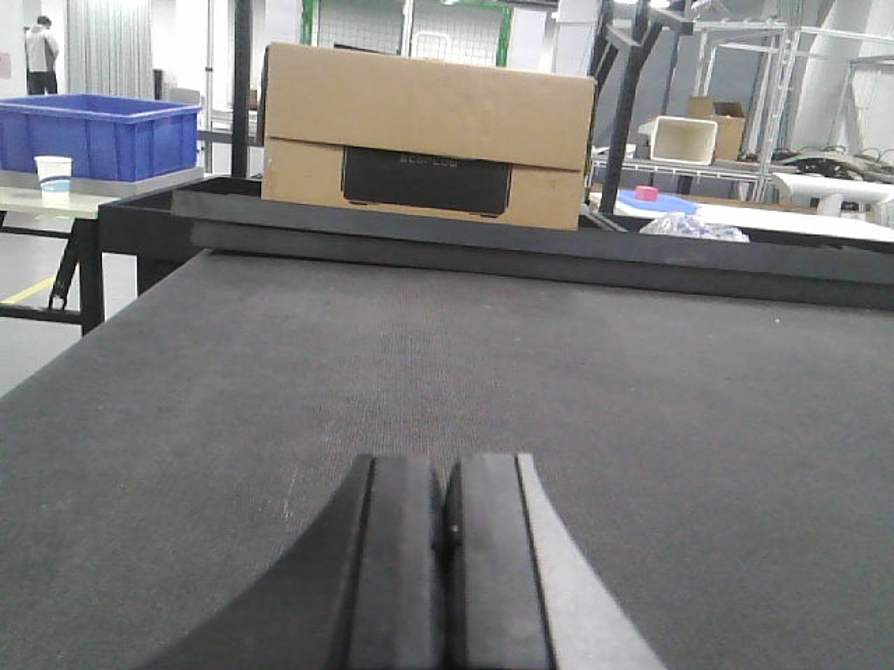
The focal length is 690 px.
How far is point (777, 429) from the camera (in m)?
0.588
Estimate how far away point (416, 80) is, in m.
0.952
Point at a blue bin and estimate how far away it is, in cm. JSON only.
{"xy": [98, 136], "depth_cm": 148.6}
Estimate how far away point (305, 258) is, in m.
0.993
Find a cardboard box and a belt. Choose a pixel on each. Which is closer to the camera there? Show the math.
Cardboard box: pixel (426, 133), depth ≈ 96.7 cm
Belt: pixel (559, 377), depth ≈ 65.0 cm
Compare the depths: 65.0 < 96.7
Answer: belt
